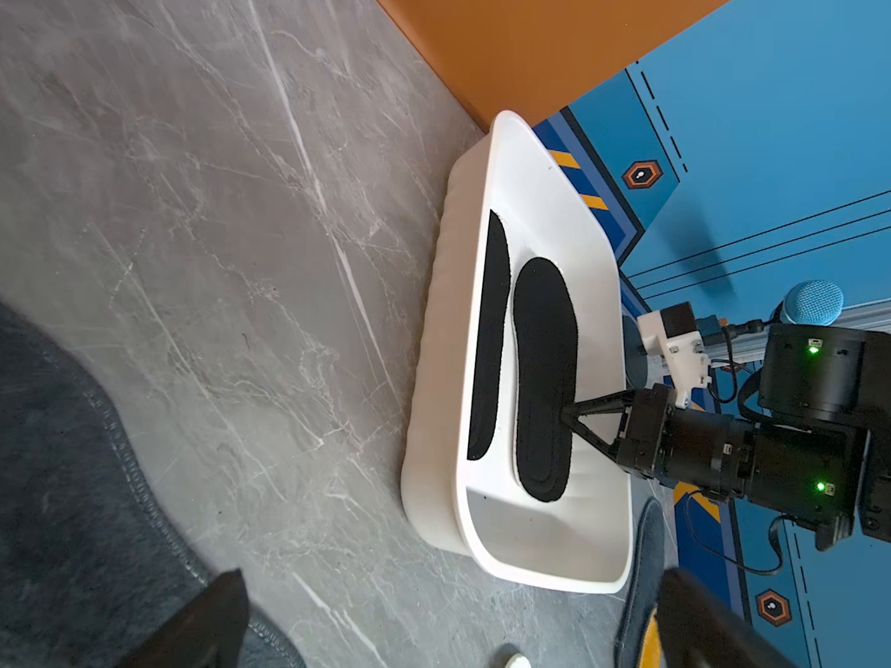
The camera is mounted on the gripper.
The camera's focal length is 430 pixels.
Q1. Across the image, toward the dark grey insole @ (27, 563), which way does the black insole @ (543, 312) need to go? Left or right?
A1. Left

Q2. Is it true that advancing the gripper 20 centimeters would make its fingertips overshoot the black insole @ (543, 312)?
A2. No

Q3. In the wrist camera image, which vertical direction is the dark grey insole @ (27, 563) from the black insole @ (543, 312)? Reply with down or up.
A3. Down

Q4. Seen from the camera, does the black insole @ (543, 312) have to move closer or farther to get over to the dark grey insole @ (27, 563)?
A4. Closer

